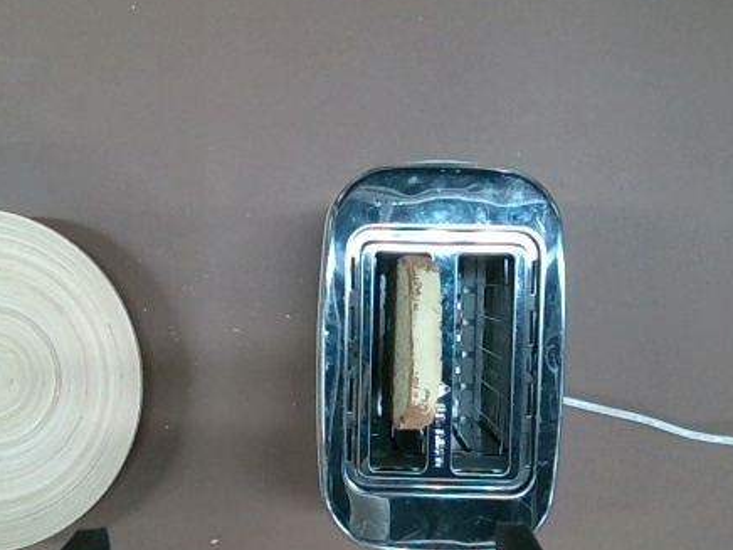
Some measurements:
Question: Looking from the bottom of the picture upward, is the toast seen earlier than the toaster?
Answer: no

Question: Treating the picture as a map oriented with south at the top, which is further south: the toaster or the toast?
Answer: the toast

Question: To extend this photo's scene beyond the gripper, continuing away from the toast, should I add canvas on the left or right edge?
Answer: left

